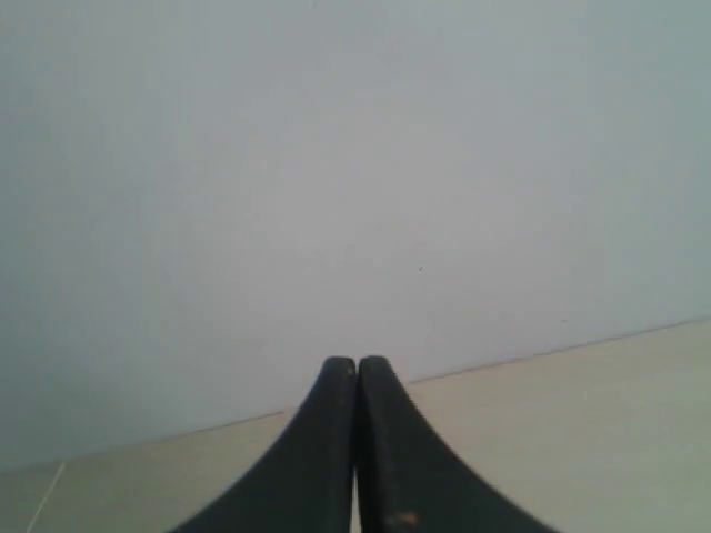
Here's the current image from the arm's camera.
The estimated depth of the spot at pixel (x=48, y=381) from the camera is 68.0 centimetres.
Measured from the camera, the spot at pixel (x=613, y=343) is 53.4 centimetres away.
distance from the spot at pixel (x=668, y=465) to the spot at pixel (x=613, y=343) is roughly 12.5 centimetres
